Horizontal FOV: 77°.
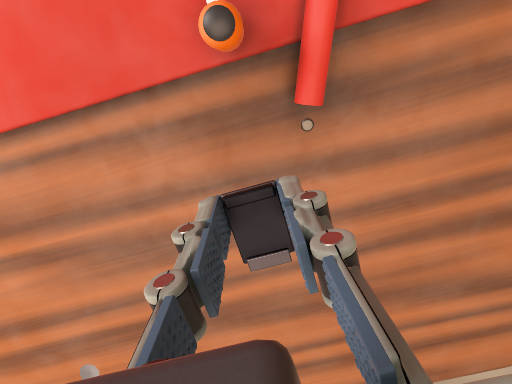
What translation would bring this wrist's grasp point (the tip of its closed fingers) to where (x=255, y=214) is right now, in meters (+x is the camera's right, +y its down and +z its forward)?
(0.001, -0.002, 0.015)

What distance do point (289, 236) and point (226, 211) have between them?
0.136 feet

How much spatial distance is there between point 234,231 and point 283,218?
0.099 ft

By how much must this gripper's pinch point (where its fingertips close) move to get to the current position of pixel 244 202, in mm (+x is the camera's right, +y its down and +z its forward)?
(-5, -10, 10)

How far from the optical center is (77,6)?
0.739ft

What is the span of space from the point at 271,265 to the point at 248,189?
0.170 feet

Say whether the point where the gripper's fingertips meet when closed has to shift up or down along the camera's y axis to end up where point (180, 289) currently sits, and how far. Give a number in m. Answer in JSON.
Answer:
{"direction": "down", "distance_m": 0.019}

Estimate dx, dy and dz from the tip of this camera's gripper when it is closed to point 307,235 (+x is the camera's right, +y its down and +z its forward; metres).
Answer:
(0.022, 0.002, -0.043)

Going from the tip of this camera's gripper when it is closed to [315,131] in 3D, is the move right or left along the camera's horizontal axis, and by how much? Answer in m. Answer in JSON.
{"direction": "right", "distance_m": 0.051}

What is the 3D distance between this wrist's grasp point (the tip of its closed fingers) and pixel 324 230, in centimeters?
5.9

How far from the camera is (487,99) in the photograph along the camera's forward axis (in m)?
0.26

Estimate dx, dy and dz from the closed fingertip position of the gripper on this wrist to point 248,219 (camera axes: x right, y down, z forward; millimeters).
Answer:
(-3, 1, 16)

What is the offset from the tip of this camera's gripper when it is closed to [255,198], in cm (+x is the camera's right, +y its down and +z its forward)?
(0.1, -1.2, 0.9)

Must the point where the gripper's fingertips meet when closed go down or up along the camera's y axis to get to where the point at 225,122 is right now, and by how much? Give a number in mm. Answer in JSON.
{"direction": "up", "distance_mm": 73}

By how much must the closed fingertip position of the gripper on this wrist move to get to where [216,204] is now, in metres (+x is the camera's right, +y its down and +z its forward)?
(-0.020, -0.009, 0.004)

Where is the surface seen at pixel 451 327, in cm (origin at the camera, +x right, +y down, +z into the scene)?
(21.7, 15.0, 35.4)

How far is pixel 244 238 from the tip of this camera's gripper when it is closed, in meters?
0.03

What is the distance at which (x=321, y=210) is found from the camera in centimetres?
14.5

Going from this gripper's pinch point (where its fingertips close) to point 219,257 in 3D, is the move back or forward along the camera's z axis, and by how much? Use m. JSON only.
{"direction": "back", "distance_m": 0.020}

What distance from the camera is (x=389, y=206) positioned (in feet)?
0.97
